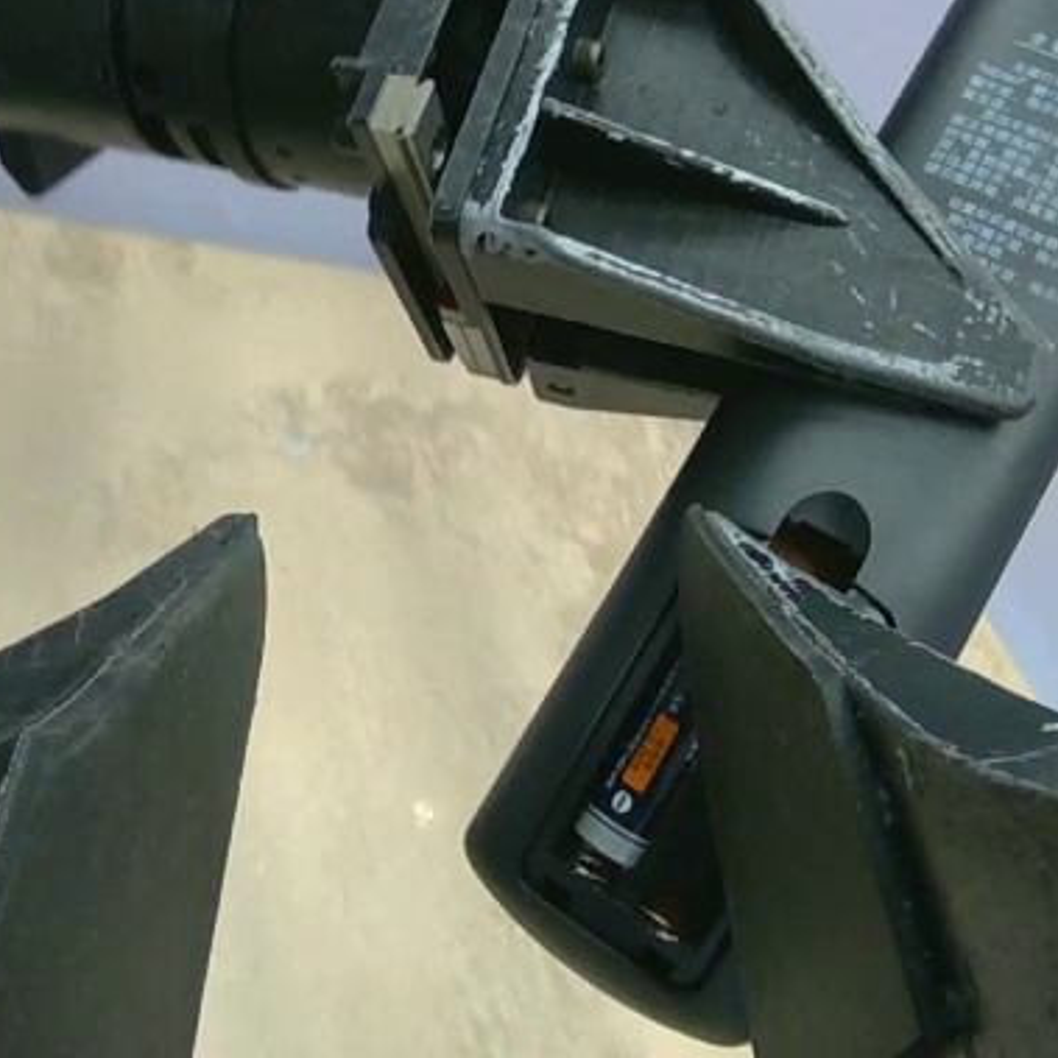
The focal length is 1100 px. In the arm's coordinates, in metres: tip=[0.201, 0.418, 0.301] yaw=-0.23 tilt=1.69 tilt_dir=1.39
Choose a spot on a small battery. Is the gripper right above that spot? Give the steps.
Small battery: pixel (657, 757)
Where the gripper would land: below the image
Offset right in the image ≈ 0.028 m
Offset up in the image ≈ -0.025 m (measured parallel to the ground, though from here the point appears above the landing spot)
Image right, in the arm's axes = (cos(yaw), sin(yaw)) = (cos(-0.23), sin(-0.23)) = (0.974, -0.228)
Image up, in the arm's axes = (-sin(yaw), cos(yaw)) = (0.228, 0.974)
Move = offset right * image right + offset up * image up = 0.028 * (0.974, -0.228) + (-0.025) * (0.228, 0.974) = (0.022, -0.031) m
New position = tip + move = (0.201, 0.418) + (0.022, -0.031) = (0.223, 0.387) m
Distance to move = sqrt(0.022^2 + (-0.031)^2) = 0.038 m
Lined up (within 0.02 m)? 0.038 >= 0.02, so no
